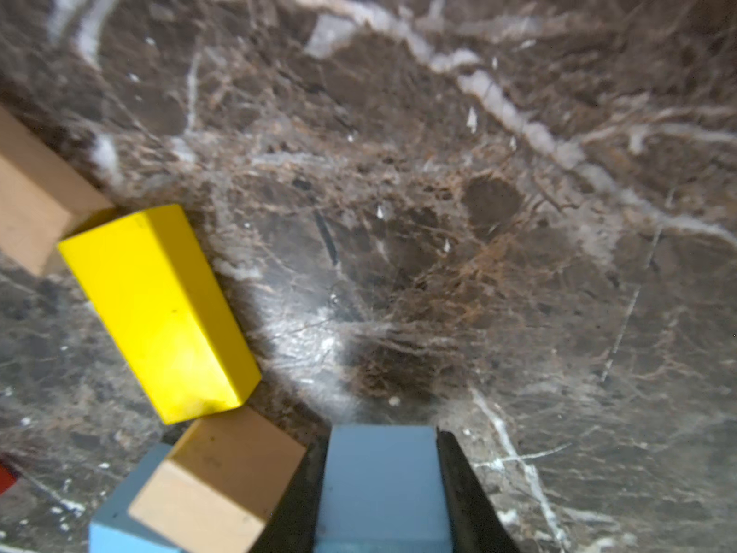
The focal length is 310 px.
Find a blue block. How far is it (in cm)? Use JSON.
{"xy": [383, 500], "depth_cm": 7.3}
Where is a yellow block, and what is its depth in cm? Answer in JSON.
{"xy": [140, 267], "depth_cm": 8.5}
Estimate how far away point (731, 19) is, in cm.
7.2
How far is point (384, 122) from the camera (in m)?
0.084
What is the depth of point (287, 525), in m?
0.062
